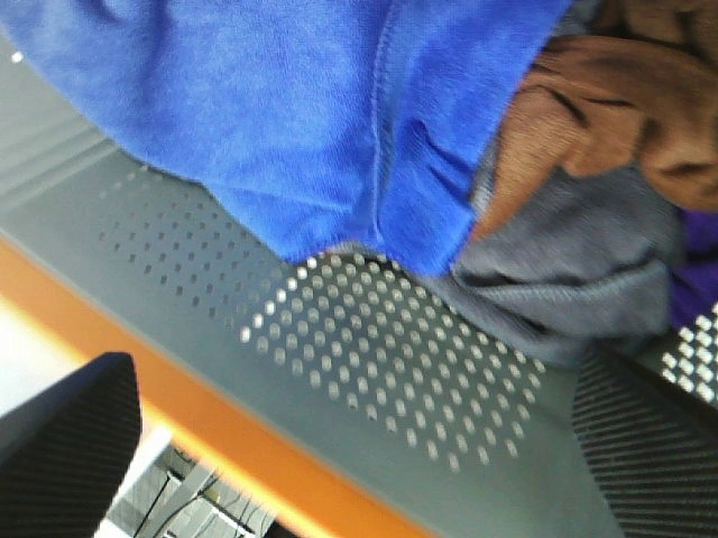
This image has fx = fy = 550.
depth from camera for the orange strip located at <224, 432>
(in centimeters)

23.8 centimetres

Work out how far the royal-blue plush towel located at <303, 100> is from the camera's viewpoint. (in centimeters)

26.4 centimetres

Using depth, how far is the grey cloth located at <582, 269> from the brown cloth located at <606, 100> in centimeters?

7.1 centimetres

Estimate the true distance between pixel <401, 154> and the royal-blue plush towel located at <303, 100>. (in centimeters)

5.7 centimetres

what depth is pixel <401, 218> at
(in centimeters)

25.0 centimetres

Give the depth of the grey perforated basket located at <381, 346> relative to the camera. (in centimeters)

28.4 centimetres

Depth estimate for the brown cloth located at <606, 100>, please. (in centimeters)

22.7 centimetres

What distance is the grey cloth located at <582, 269> from the camera at in centimeters?

24.1 centimetres

